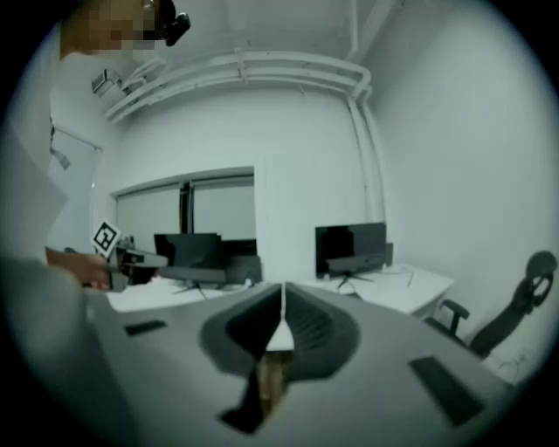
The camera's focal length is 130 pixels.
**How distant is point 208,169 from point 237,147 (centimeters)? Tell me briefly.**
Close to 35.1cm.

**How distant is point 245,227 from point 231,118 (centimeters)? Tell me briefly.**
Close to 119.0cm.

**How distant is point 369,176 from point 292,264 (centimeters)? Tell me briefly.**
Close to 112.5cm.

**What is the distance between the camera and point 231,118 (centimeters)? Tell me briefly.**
It's 115.4cm away.

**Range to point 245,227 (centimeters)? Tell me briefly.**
It's about 128.0cm away.

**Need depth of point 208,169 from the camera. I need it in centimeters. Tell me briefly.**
Looks like 108.9cm.

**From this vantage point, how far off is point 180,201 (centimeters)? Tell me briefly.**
Somewhere near 122.1cm.

